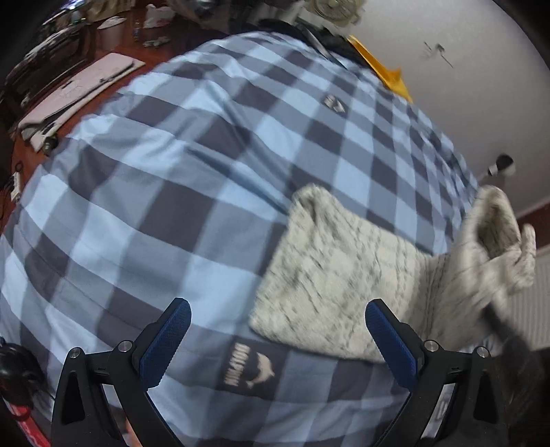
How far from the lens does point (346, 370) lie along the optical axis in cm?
25.4

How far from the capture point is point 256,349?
22.4cm

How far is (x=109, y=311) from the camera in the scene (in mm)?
171

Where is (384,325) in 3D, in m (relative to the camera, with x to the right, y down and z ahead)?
(0.051, 0.042, 0.086)

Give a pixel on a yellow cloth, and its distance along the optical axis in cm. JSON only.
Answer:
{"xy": [382, 69], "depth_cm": 57.6}

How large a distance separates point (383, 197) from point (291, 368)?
0.355 m

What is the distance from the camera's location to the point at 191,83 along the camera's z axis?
0.980 ft

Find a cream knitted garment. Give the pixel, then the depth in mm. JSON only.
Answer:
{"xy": [330, 275], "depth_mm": 276}

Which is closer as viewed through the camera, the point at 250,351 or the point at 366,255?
the point at 250,351

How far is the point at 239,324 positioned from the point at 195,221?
132 mm

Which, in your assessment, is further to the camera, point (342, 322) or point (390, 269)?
point (390, 269)

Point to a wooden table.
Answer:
(150, 55)

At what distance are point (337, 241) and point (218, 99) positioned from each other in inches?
12.22

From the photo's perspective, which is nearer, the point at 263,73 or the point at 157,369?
the point at 157,369

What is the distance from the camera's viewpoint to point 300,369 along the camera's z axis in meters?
0.234

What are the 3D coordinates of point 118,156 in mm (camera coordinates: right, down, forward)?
(-224, -114, 217)

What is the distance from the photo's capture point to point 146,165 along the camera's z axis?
23.2 centimetres

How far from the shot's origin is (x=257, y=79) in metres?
0.369

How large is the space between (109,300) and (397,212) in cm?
51.0

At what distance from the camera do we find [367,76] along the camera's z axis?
567 mm
